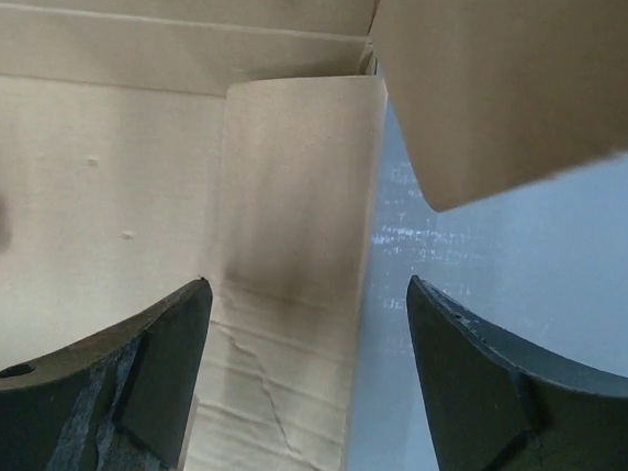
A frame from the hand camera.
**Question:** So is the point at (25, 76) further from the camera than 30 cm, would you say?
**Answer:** no

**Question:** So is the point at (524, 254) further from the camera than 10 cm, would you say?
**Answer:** yes

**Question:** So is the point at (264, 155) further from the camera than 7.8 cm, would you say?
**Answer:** yes

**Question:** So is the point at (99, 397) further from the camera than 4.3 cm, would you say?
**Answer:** yes

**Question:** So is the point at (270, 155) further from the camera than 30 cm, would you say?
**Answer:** no

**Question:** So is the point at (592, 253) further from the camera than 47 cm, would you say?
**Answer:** no

